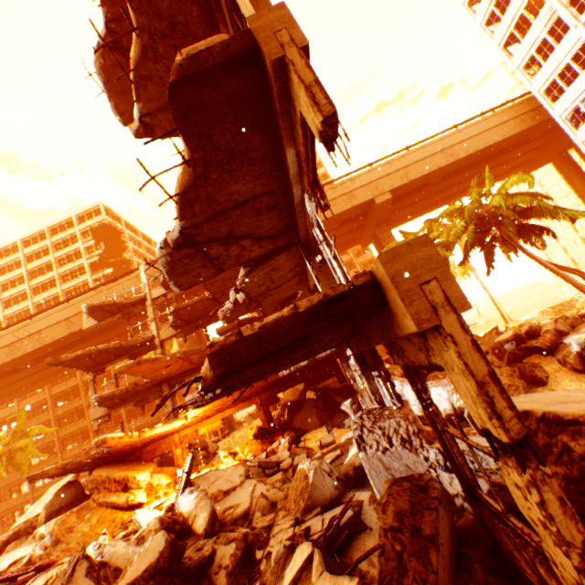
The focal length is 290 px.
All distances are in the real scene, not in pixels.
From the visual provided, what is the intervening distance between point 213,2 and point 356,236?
32.9m

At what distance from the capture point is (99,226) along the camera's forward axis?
164ft

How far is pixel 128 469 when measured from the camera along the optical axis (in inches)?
568

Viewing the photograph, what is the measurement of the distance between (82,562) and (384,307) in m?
6.71

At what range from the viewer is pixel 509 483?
217cm

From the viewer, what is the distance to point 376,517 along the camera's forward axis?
193 inches

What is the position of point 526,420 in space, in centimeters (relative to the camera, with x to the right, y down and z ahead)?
(260, 141, 324)

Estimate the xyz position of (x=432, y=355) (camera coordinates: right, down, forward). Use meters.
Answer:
(1.24, 0.55, 2.58)

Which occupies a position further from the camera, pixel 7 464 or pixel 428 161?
pixel 7 464

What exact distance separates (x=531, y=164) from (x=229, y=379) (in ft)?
164

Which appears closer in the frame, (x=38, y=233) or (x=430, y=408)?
(x=430, y=408)

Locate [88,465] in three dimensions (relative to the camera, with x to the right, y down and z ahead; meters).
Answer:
(-10.57, 8.96, 15.13)

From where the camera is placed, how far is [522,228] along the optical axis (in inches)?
849

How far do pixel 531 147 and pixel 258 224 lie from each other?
41675mm

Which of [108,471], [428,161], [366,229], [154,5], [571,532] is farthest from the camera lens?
[366,229]

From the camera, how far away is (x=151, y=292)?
2050 cm

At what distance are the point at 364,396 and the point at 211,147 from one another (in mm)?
10048

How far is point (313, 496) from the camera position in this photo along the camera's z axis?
5809 millimetres

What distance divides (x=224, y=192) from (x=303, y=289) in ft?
26.6

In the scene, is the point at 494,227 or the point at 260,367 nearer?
the point at 260,367

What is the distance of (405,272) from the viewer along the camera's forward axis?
233 cm

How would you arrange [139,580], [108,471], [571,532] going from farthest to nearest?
[108,471] → [139,580] → [571,532]

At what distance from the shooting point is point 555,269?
18922mm
